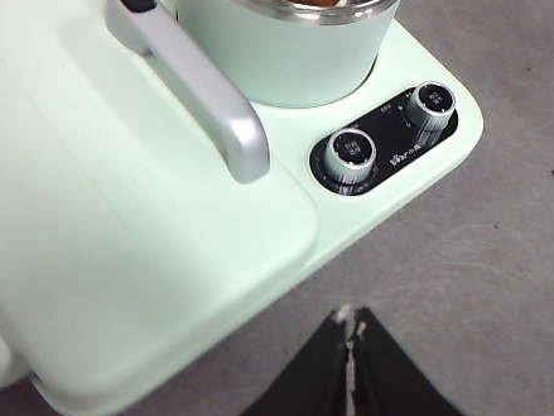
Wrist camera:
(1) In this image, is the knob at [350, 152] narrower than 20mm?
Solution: No.
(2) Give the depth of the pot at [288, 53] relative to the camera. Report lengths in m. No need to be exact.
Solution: 0.36m.
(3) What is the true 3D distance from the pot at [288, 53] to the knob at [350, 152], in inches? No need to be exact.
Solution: 3in.
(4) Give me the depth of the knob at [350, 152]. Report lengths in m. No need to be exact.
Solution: 0.38m.
